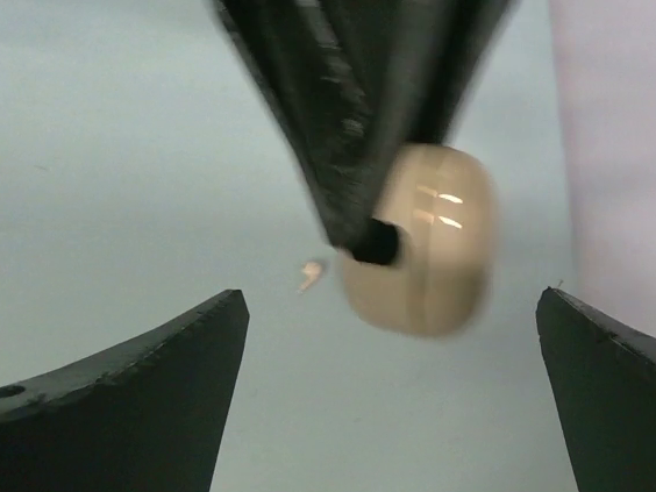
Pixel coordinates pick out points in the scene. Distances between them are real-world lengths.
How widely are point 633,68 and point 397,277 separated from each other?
2.127 feet

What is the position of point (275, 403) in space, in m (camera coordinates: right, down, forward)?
(-0.045, 0.137, 0.448)

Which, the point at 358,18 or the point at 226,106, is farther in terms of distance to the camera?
the point at 226,106

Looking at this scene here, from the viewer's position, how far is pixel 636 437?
0.08 m

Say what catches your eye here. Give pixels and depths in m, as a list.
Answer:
- earbud [311, 272]: 0.476 m

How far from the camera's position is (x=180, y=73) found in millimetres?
453

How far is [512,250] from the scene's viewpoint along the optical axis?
61.1 centimetres

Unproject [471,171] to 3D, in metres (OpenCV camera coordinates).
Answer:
(0.040, -0.021, 0.134)

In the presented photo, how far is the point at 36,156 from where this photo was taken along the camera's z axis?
1.302 feet

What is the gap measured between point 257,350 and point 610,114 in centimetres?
54.9

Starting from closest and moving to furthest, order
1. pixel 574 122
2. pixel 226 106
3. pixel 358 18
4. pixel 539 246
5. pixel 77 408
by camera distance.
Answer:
pixel 77 408
pixel 358 18
pixel 226 106
pixel 539 246
pixel 574 122

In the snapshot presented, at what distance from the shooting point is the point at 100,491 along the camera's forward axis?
81 millimetres

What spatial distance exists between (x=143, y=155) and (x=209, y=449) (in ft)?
1.15

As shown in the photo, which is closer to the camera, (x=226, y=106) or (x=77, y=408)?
(x=77, y=408)

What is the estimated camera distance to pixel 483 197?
13.2cm

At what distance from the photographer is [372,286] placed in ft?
0.47

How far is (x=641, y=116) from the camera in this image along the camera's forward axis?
1.941ft

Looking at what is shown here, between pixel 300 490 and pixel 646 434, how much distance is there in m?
0.42
